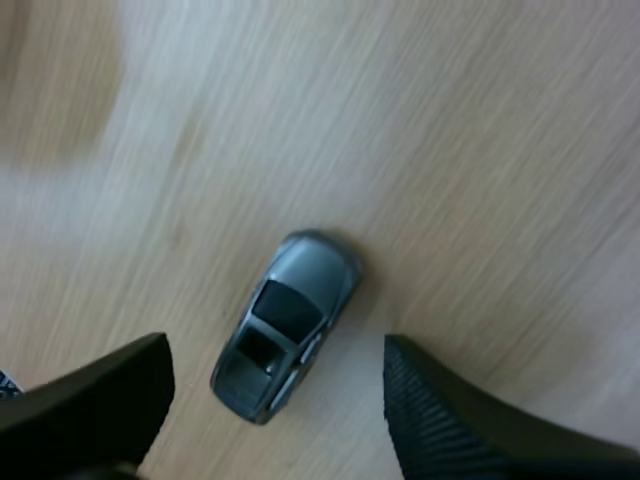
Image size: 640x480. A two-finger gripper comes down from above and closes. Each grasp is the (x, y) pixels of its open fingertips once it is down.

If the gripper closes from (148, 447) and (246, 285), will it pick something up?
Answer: No

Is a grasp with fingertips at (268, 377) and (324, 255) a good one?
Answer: No

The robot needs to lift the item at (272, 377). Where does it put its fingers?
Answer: [[237, 279], [357, 364]]

